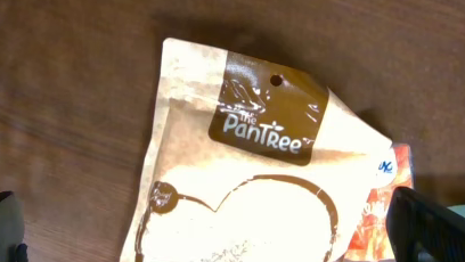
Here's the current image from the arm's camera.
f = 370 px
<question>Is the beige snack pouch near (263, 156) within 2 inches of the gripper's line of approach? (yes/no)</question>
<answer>No.</answer>
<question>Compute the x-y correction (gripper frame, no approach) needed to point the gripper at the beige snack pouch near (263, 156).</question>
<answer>1.5 inches right, then 3.2 inches down.</answer>
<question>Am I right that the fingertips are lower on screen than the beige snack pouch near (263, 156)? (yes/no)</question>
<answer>Yes.</answer>
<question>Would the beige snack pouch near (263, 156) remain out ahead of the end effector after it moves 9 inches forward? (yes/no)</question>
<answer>No.</answer>
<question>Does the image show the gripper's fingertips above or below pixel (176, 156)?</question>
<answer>Below.</answer>
